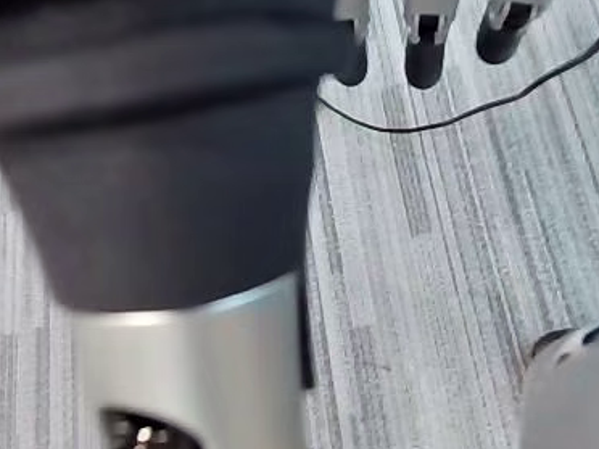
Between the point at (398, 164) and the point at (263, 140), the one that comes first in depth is the point at (263, 140).
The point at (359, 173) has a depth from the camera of 707 mm.
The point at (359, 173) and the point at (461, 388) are 318 mm apart.
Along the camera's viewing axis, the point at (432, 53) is 174 mm out.
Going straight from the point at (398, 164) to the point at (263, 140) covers 656 mm.
